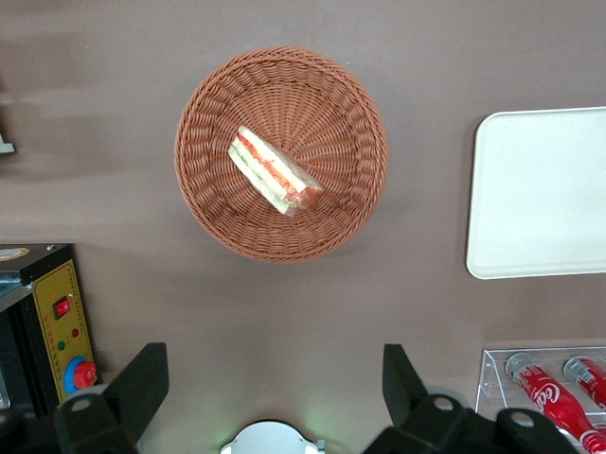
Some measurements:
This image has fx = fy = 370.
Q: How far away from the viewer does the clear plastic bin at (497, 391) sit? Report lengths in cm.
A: around 68.1 cm
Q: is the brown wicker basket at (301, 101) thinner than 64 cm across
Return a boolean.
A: true
